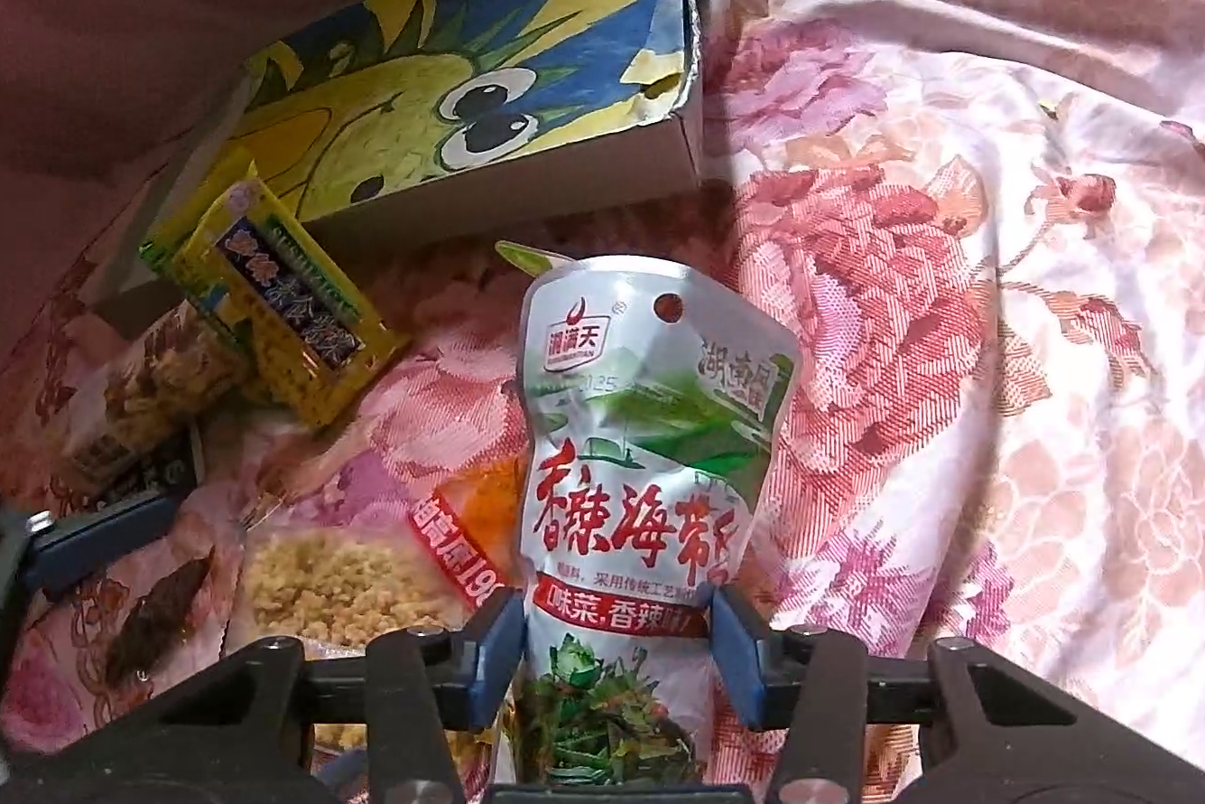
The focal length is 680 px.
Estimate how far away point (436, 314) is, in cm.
26.7
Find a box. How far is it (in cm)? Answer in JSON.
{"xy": [521, 84], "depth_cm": 30.9}
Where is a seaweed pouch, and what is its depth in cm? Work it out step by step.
Position in the image: (656, 386)
Endpoints: (520, 519), (750, 522)
Size in pixels = √((750 − 520)² + (522 − 519)²) = 230 px
Physical size ≈ 4.9 cm
Depth = focal length × physical size ÷ size in pixels = 680 × 4.9 ÷ 230 = 14.5 cm
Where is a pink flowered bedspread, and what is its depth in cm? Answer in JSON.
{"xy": [1023, 178], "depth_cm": 21.5}
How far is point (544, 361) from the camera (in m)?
0.149
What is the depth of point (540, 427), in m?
0.149
